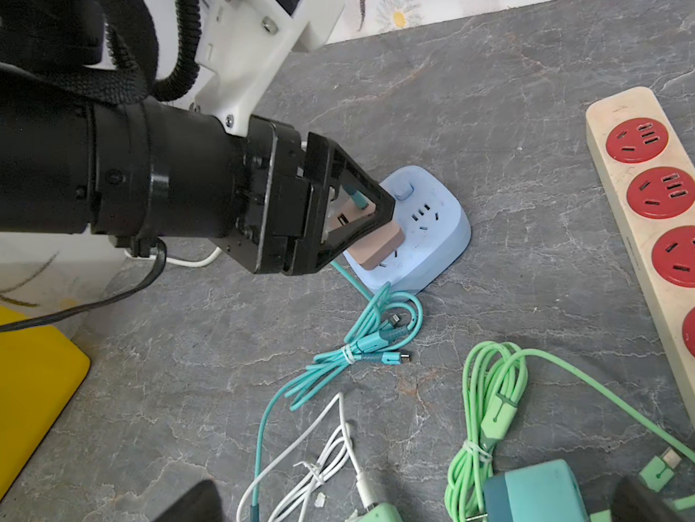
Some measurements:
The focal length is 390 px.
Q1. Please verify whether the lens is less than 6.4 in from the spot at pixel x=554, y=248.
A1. No.

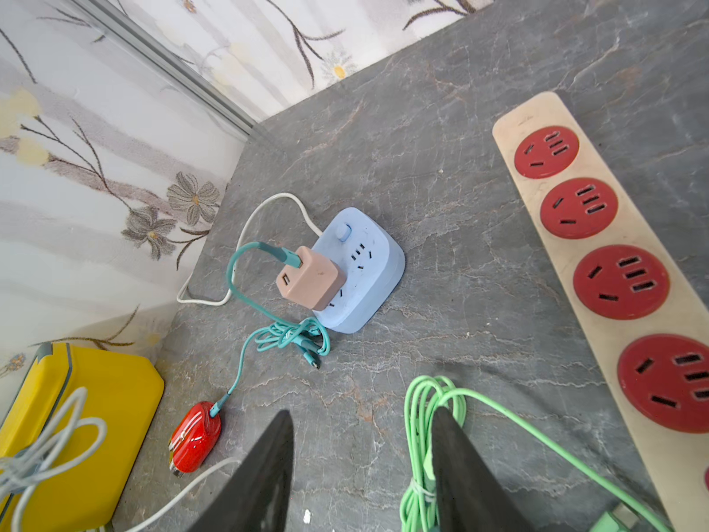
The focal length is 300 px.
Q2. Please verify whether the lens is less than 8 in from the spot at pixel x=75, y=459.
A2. No.

